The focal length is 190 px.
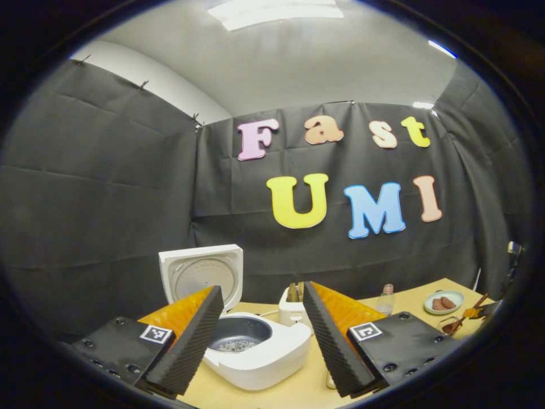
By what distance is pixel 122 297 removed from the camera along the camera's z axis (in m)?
0.53

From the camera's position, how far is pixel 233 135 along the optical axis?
1273 mm

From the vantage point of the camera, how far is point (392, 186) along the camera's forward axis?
0.88 m

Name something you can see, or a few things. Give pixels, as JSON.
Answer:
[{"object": "white rice cooker", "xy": [261, 355]}]

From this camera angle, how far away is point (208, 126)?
1377 millimetres

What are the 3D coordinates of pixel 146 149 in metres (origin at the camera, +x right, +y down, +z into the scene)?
(-0.754, -0.386, 0.853)

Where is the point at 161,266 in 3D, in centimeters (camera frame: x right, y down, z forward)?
(-28.2, 17.9, 37.6)

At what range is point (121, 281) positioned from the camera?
22.48 inches

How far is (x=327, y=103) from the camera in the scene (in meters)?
1.12

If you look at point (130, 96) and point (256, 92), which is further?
point (256, 92)

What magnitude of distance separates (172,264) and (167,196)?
2.520ft

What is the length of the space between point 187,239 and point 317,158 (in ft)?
3.36

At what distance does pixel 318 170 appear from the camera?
1.02 meters

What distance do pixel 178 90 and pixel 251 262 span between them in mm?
2794

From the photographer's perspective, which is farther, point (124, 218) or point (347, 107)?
point (347, 107)

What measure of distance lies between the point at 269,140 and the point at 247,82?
2.14m

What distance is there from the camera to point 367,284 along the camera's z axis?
839 millimetres

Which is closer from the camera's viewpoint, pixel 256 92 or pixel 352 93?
pixel 352 93
